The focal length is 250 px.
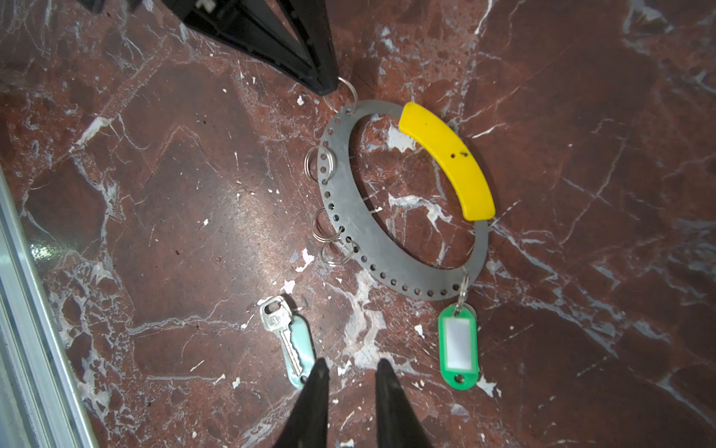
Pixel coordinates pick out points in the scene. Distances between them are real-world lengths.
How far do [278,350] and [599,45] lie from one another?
27.4 centimetres

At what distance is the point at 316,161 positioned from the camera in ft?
0.597

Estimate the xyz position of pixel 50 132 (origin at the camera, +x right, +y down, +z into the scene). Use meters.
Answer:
(-0.278, -0.082, 0.235)

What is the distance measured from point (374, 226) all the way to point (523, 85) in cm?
12.3

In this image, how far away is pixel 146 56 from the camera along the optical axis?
0.702 ft

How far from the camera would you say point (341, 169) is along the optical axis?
6.97 inches

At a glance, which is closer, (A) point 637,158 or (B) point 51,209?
(A) point 637,158

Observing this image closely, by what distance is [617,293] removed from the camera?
0.144 m

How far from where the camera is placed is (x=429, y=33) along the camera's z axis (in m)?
0.168

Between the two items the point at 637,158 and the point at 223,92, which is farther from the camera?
the point at 223,92

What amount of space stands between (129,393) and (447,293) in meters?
0.267

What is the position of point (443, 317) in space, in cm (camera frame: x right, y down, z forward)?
(5.9, 5.4, 15.8)

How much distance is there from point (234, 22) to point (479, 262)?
0.186 metres

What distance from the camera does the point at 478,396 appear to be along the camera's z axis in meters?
0.158

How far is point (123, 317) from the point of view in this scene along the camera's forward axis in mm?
214

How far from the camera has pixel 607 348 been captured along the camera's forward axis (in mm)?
145

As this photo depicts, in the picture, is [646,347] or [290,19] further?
[646,347]
